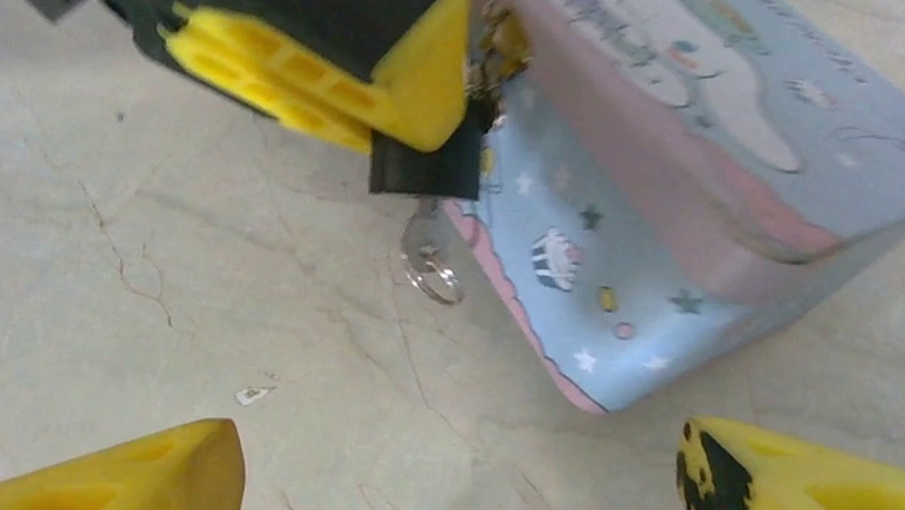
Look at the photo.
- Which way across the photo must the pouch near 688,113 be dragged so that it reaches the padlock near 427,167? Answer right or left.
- Left.
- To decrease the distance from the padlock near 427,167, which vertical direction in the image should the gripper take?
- Up.
